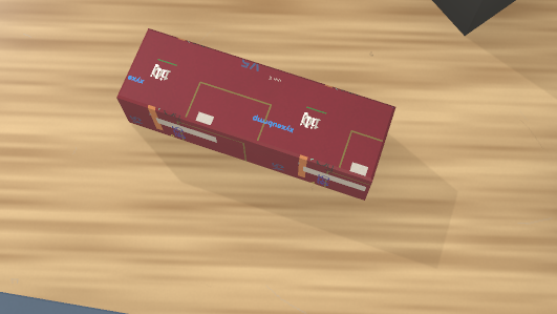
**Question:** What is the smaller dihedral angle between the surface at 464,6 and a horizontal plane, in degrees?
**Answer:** approximately 90°

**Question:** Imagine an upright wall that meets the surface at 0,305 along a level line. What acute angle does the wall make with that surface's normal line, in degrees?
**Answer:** approximately 0°

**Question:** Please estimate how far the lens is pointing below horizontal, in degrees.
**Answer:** approximately 72°

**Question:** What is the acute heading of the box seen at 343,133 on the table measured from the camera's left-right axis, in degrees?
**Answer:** approximately 19°

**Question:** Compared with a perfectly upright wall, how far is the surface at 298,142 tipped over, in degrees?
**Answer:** approximately 90°

